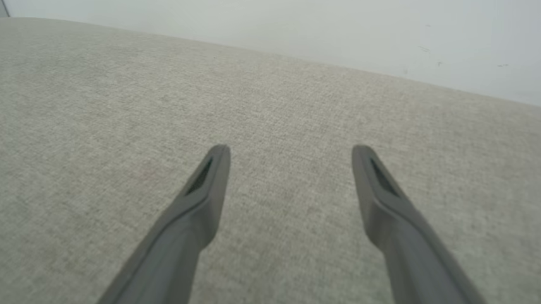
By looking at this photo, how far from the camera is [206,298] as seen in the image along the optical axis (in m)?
0.10

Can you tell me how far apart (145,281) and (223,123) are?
118mm

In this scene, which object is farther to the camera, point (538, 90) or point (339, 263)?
point (538, 90)

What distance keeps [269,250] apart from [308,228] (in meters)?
0.02

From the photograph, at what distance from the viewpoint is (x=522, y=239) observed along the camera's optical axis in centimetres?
11.2

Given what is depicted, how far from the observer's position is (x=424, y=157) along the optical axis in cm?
15.2

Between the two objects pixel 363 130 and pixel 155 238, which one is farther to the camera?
pixel 363 130

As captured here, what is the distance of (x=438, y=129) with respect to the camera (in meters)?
0.17

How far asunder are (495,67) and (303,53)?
25.9cm

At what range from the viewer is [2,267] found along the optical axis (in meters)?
0.11

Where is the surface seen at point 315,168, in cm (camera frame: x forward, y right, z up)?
(14.4, 2.1, -0.8)

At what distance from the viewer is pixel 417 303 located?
61mm

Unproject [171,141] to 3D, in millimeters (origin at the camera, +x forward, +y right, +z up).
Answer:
(160, -51, 6)

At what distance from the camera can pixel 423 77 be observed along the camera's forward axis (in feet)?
1.33

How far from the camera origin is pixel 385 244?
80mm

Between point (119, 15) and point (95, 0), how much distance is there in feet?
0.22

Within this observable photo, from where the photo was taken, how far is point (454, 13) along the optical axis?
1.140 feet

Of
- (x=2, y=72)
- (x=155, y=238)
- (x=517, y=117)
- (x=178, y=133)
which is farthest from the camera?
(x=2, y=72)

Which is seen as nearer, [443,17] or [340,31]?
[443,17]

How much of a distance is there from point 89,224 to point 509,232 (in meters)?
0.16

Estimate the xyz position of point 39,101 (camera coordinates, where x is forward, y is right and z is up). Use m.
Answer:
(0.194, -0.144, 0.032)

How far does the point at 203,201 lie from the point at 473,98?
0.729 feet

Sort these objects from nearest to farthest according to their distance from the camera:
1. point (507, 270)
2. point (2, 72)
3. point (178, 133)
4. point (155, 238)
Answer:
point (155, 238), point (507, 270), point (178, 133), point (2, 72)
